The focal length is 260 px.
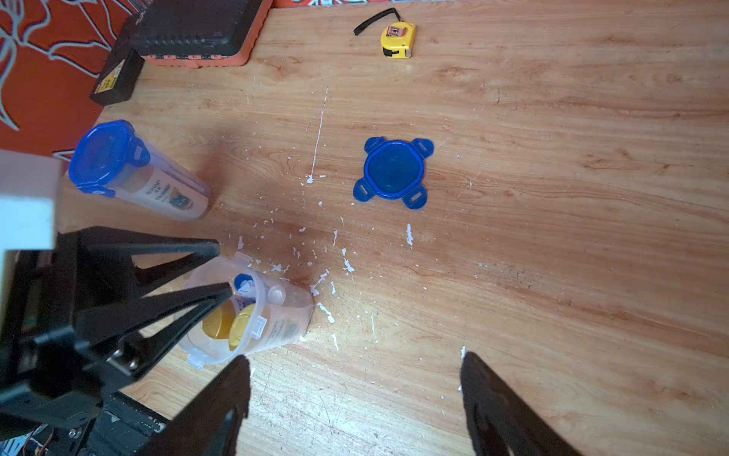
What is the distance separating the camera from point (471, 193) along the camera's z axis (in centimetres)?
33.8

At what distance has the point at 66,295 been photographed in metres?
0.144

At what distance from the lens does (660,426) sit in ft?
0.763

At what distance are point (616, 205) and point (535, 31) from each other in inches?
10.96

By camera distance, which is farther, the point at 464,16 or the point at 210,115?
the point at 210,115

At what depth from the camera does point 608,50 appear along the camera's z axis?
1.183 feet

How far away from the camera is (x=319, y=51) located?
0.487 m

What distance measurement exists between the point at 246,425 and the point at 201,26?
2.102 feet

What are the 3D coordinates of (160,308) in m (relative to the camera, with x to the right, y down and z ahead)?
(-0.129, 0.053, 0.168)

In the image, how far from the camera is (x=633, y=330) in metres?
0.258

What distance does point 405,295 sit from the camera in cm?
31.5

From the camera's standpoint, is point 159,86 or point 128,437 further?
point 159,86

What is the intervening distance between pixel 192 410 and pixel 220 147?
0.477m

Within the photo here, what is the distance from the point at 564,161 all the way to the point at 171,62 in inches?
29.00

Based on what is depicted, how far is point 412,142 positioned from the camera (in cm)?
37.4

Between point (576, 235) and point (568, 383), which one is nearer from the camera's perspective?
point (568, 383)

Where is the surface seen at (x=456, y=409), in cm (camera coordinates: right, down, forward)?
(10.6, 18.4, 26.8)
